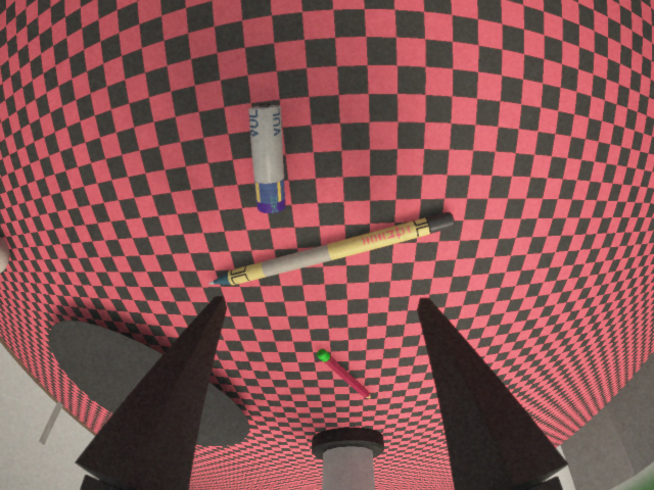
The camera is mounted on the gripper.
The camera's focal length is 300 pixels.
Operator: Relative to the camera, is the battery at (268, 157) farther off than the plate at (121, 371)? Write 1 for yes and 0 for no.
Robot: 0
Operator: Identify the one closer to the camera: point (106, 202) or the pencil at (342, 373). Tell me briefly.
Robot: Point (106, 202) is the nearer one.
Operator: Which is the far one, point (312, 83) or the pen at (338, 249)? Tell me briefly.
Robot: Probably the pen at (338, 249).
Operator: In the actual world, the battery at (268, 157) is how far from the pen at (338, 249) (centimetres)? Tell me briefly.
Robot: They're about 6.1 cm apart.
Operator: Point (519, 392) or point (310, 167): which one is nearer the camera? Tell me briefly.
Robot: Point (310, 167) is the nearer one.
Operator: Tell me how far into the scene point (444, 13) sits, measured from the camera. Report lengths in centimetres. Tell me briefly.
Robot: Roughly 10.1 cm.
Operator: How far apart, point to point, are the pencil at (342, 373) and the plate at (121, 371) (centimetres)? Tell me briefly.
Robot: Around 23.9 cm, point to point.
